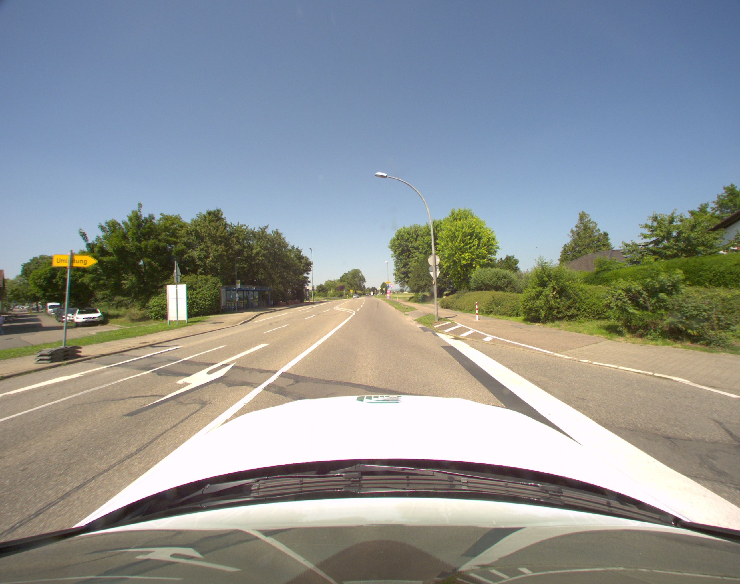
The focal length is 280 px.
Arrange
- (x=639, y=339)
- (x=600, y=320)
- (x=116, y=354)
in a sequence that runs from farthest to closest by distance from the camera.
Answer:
(x=600, y=320) > (x=116, y=354) > (x=639, y=339)

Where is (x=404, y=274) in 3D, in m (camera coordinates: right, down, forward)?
(5.50, -2.96, 51.78)

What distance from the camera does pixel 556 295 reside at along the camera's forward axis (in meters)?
11.7

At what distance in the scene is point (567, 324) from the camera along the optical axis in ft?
35.7

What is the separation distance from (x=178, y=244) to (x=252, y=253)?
8894 millimetres

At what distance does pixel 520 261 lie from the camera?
154 ft

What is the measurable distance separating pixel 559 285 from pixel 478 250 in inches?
1021

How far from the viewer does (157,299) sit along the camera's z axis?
22.7 m

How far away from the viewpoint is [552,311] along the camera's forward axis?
11719 millimetres

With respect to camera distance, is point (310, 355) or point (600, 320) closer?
point (310, 355)

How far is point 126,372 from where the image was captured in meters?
5.96

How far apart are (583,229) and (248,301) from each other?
48.7 m

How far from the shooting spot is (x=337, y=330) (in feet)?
38.0

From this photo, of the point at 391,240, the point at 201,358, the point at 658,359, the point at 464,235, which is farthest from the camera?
the point at 391,240

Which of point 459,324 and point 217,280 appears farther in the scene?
point 217,280

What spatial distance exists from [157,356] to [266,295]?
119 feet

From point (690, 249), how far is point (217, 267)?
34685 mm

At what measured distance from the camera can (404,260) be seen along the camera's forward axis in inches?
2009

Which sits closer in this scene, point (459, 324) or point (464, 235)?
point (459, 324)

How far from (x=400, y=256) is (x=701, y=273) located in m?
39.7

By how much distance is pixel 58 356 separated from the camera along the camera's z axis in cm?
734

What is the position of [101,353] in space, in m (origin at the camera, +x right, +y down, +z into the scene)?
(-8.27, 1.89, 8.36)

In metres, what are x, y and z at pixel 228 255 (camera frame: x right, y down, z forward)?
(-13.95, -3.24, 26.36)
